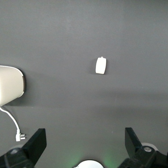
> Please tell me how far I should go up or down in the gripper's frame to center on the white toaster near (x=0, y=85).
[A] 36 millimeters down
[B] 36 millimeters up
[B]
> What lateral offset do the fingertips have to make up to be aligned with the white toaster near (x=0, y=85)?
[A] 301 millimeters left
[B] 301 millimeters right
[A]
